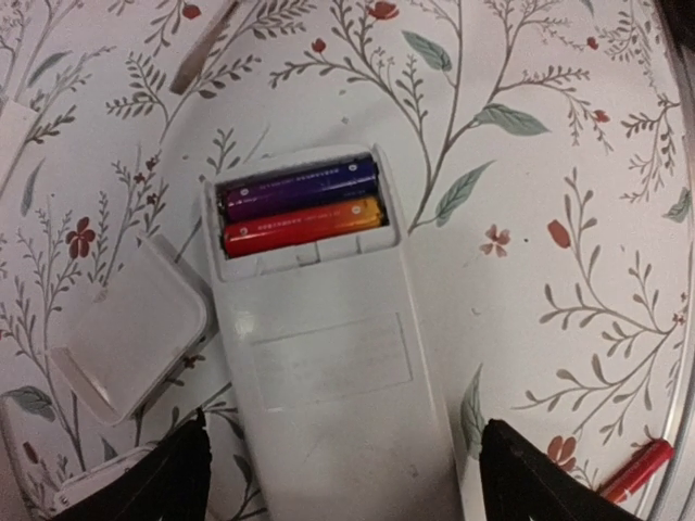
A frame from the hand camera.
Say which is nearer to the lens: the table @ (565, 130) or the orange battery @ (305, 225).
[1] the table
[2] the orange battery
2
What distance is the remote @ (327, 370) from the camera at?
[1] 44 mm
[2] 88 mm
2
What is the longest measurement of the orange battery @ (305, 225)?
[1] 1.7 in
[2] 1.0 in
1
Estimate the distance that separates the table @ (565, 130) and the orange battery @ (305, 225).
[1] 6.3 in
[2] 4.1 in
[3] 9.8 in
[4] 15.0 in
2
